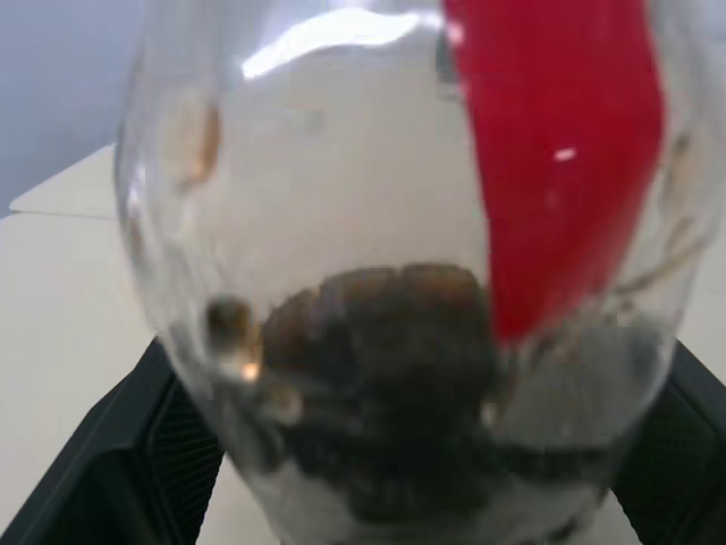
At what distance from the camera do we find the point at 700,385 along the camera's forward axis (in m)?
0.07

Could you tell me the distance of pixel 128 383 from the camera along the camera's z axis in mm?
66

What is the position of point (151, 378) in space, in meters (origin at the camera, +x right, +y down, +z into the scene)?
(-0.032, 0.016, 0.066)

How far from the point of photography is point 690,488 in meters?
0.06

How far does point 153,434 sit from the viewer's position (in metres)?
0.06

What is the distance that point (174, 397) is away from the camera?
6.5 centimetres

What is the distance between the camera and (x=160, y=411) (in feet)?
0.21

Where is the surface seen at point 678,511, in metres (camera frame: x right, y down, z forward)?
(0.046, 0.034, 0.064)

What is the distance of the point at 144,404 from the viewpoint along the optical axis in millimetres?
62

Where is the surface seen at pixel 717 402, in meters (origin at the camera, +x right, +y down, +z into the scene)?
(0.050, 0.018, 0.062)

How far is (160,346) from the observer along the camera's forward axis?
0.07 metres

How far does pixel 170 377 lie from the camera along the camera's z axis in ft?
0.22

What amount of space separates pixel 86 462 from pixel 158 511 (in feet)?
0.04
